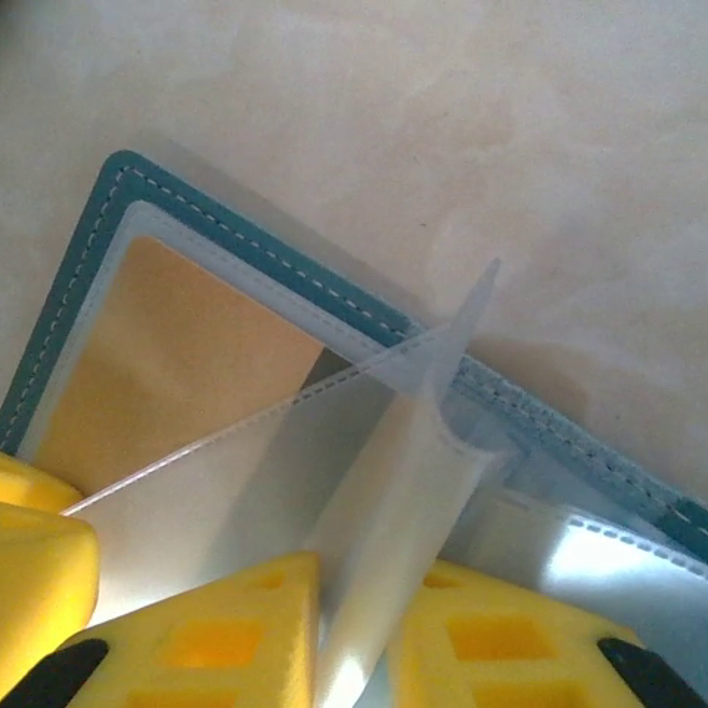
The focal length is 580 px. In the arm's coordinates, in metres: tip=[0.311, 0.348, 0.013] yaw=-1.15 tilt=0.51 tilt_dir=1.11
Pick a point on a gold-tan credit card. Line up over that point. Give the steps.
Gold-tan credit card: pixel (161, 354)
Spot straight below the gripper: (356, 579)
Gap right in the picture: about -0.034 m
Gap up in the picture: about 0.036 m
Picture right, in the arm's axes = (cos(yaw), sin(yaw)) = (cos(-1.15), sin(-1.15)) = (0.408, -0.913)
Picture up, in the arm's axes = (-sin(yaw), cos(yaw)) = (0.913, 0.408)
Move = gap right * picture right + gap up * picture up = -0.034 * (0.408, -0.913) + 0.036 * (0.913, 0.408) = (0.019, 0.046) m
New position = tip + move = (0.311, 0.348) + (0.019, 0.046) = (0.330, 0.394) m
Length of the move = sqrt(0.019^2 + 0.046^2) = 0.050 m
Lined up already (within 0.02 m)? 0.050 >= 0.02, so no
